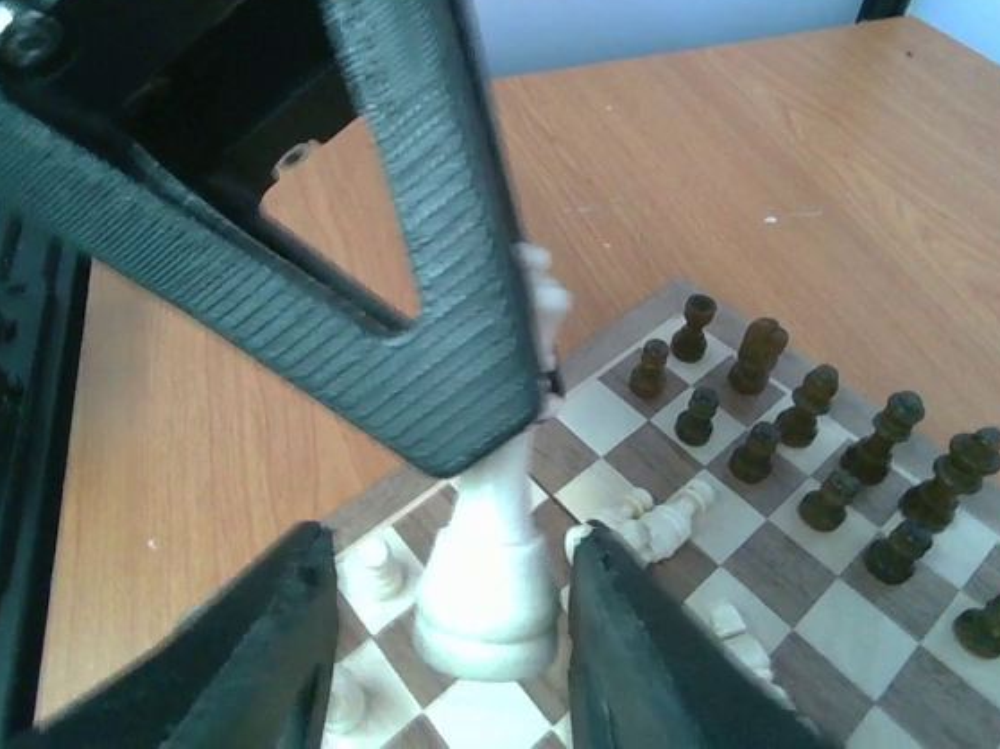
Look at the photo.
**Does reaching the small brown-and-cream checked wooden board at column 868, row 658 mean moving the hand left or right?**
right

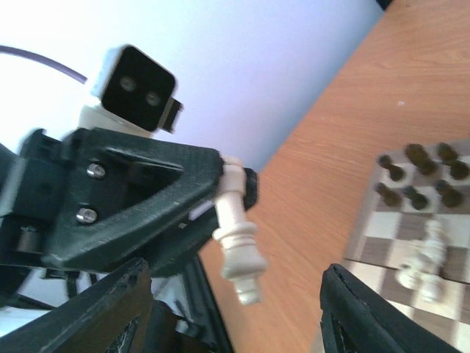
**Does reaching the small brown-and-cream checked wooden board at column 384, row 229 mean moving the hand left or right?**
right

